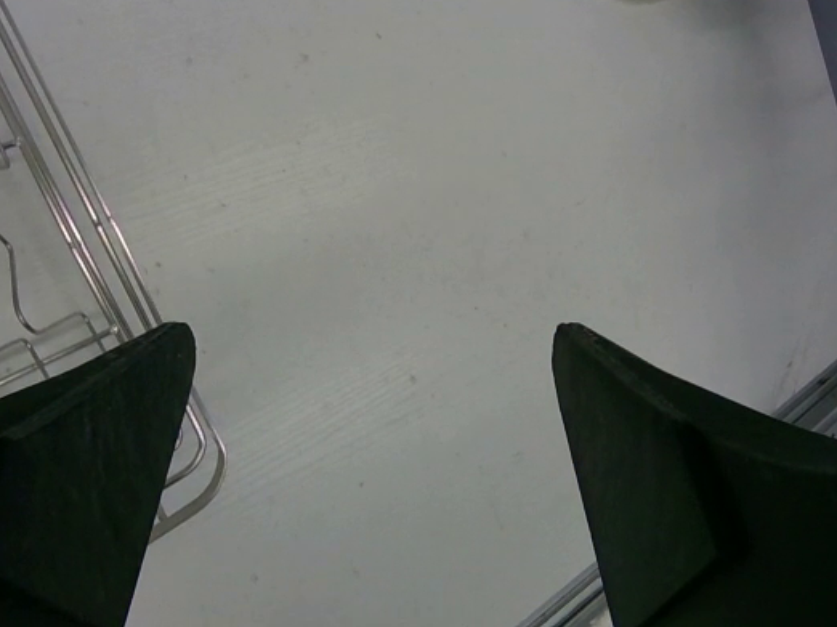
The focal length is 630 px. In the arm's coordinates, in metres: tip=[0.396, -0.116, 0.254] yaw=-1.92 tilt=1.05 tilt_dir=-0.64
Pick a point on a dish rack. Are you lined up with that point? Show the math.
Dish rack: pixel (0, 214)
Where the gripper would land if lowered straight down: (201, 331)
Gap right in the picture ≈ -0.106 m
Gap up in the picture ≈ 0.063 m
Picture right, in the arm's axes = (cos(yaw), sin(yaw)) = (cos(-1.92), sin(-1.92)) = (-0.342, -0.940)
Picture up, in the arm's axes = (-sin(yaw), cos(yaw)) = (0.940, -0.342)
Move = gap right · picture right + gap up · picture up = -0.106 · (-0.342, -0.940) + 0.063 · (0.940, -0.342) = (0.095, 0.078) m
Goal = tip + move = (0.396, -0.116) + (0.095, 0.078) = (0.491, -0.038) m
Distance to move = √(0.095² + 0.078²) = 0.123 m
Lined up (within 0.02 m)? 0.123 ≥ 0.02, so no
